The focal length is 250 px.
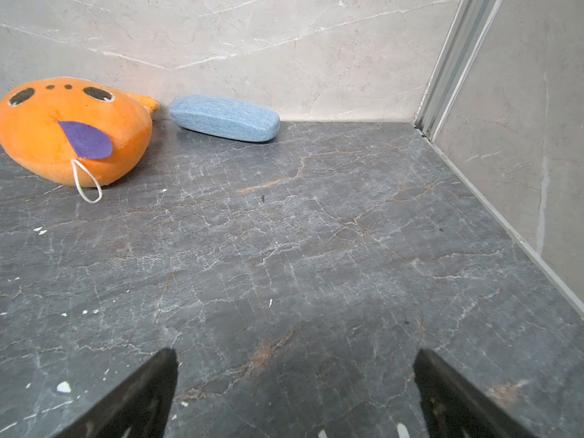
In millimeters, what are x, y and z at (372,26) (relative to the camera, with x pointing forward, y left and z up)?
(352, -117, 260)

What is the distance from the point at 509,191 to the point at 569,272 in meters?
0.11

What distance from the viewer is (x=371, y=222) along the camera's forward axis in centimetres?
25.4

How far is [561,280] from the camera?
0.817 ft

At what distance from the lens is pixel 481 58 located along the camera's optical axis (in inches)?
13.14

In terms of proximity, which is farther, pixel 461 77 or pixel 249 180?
pixel 461 77

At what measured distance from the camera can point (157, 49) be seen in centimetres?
35.2

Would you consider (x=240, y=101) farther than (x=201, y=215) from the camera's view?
Yes

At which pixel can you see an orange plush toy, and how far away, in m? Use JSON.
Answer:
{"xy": [72, 129], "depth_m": 0.205}

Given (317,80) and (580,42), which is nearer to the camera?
(580,42)

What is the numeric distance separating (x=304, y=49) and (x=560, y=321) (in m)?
0.41

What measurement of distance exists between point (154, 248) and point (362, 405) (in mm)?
198

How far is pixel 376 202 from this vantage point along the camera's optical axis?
27.6 cm

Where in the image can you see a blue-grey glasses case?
(225, 117)

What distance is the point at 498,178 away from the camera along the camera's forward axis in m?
0.32

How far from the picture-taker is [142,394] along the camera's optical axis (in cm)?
7.5

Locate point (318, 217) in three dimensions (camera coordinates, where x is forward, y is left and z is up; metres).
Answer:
(0.256, -0.028, 0.001)

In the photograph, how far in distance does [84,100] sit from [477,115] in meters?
0.47

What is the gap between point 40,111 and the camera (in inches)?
7.95
